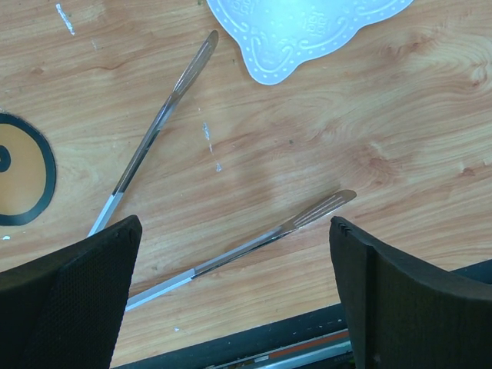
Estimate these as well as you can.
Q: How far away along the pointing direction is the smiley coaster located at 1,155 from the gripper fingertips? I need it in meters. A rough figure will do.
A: About 0.11 m, forward only.
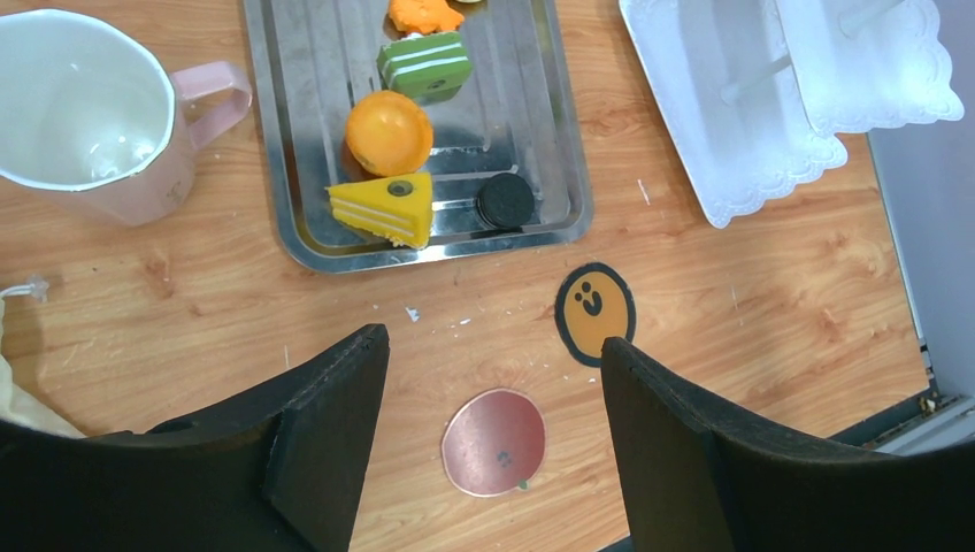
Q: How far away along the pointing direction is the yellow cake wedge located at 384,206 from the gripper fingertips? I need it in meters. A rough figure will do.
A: About 0.17 m, forward only.
